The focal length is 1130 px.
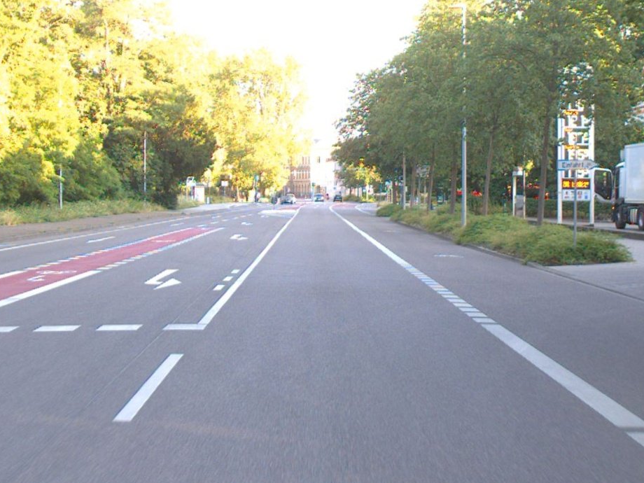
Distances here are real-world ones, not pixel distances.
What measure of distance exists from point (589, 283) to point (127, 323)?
10283 mm

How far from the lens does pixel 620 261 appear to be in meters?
26.1

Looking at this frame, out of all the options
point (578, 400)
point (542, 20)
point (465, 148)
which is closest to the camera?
point (578, 400)

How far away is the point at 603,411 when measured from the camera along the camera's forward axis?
8286 millimetres

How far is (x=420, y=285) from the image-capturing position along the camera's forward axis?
1954cm

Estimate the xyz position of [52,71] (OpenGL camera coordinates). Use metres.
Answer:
(-14.84, 8.96, -62.18)

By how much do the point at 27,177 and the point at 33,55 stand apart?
46.4 feet

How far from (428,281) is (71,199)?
59.3m

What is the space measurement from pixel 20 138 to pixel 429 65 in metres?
23.0

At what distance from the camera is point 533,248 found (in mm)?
28071

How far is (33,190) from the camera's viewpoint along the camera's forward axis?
208ft

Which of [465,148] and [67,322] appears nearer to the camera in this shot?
[67,322]

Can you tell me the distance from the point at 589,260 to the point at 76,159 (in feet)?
165

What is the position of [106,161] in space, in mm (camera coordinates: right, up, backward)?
(-14586, 5217, -76877)

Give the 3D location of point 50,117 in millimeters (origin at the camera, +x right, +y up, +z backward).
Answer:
(-14802, 6467, -61610)

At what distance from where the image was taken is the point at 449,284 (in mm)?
19883

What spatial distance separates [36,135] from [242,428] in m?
58.8

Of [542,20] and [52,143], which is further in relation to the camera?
[52,143]

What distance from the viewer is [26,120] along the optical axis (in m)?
61.6

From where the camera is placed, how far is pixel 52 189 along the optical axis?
6408 cm

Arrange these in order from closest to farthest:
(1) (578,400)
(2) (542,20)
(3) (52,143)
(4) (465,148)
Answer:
(1) (578,400) < (2) (542,20) < (4) (465,148) < (3) (52,143)

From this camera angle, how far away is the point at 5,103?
2284 inches
